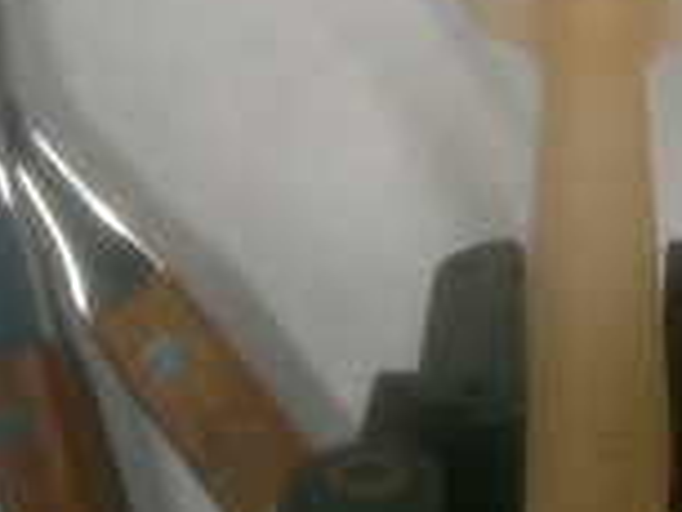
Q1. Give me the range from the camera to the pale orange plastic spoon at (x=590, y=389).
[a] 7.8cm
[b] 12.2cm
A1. [a] 7.8cm

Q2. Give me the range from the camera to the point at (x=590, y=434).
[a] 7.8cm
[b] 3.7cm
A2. [a] 7.8cm

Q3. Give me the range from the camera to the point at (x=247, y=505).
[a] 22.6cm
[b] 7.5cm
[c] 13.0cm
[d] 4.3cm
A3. [c] 13.0cm

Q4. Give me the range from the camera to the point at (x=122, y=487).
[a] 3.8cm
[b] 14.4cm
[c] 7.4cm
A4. [b] 14.4cm

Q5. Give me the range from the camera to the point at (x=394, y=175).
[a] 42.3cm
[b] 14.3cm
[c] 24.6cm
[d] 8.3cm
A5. [b] 14.3cm

